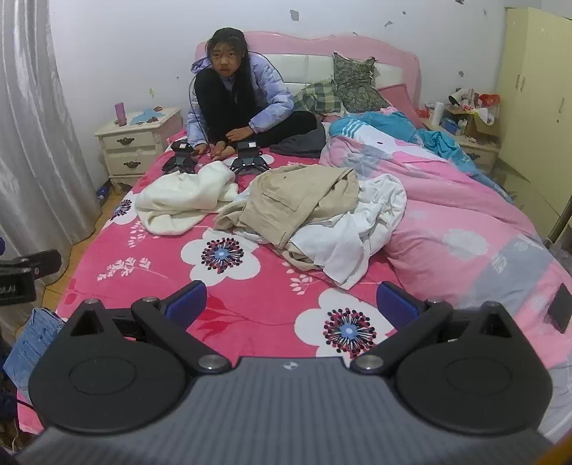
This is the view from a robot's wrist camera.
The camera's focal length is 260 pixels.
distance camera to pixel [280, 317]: 587 mm.
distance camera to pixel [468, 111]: 1294 mm.
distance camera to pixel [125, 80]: 1512 mm.
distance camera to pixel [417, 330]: 67 mm.
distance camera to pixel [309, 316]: 589 mm.
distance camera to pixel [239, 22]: 1307 mm.
